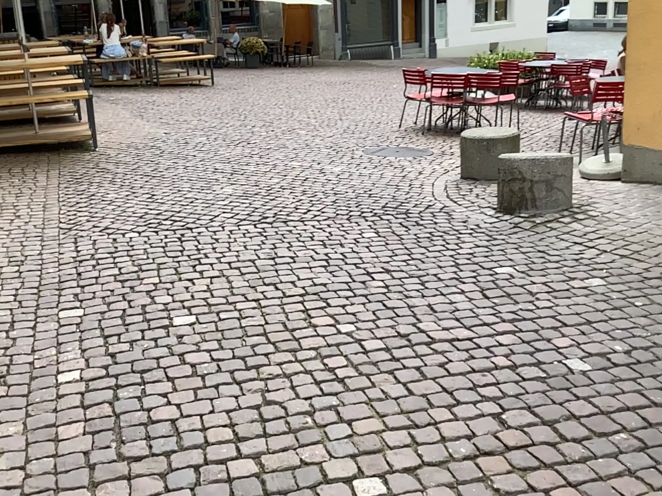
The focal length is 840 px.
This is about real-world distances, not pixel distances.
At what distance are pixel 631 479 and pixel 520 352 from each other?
3.15ft

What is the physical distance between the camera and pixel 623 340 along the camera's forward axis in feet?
11.7

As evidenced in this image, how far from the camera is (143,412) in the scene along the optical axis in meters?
3.03

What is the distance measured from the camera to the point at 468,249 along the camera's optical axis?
4.93m

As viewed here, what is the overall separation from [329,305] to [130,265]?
4.24 ft

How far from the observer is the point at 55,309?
4056 millimetres

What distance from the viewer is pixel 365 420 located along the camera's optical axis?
2.93 metres

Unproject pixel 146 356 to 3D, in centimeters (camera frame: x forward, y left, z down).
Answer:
(351, 77, 45)

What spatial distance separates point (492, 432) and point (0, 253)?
10.8 ft

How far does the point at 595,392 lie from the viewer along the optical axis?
10.2 ft

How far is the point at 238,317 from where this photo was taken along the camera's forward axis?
391cm

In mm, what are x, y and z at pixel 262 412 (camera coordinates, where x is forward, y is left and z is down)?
(3004, 245, 582)

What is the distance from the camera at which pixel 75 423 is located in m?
2.96

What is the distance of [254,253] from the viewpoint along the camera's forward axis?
4.88 m

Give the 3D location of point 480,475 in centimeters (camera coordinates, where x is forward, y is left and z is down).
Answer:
(258, -45, 68)
